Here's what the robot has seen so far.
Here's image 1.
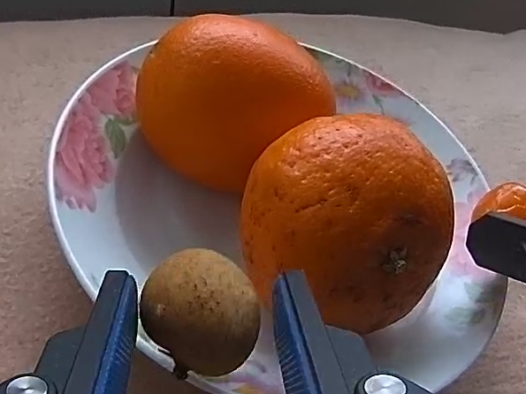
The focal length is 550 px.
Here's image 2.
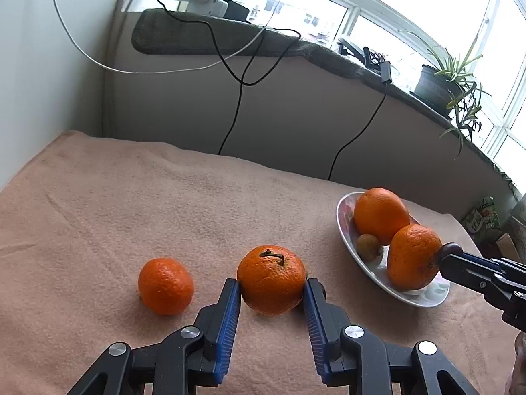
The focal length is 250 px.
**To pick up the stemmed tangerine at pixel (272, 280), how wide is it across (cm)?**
Around 3.4 cm

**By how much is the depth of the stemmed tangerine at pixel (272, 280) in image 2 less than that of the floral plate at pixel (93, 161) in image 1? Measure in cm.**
7.7 cm

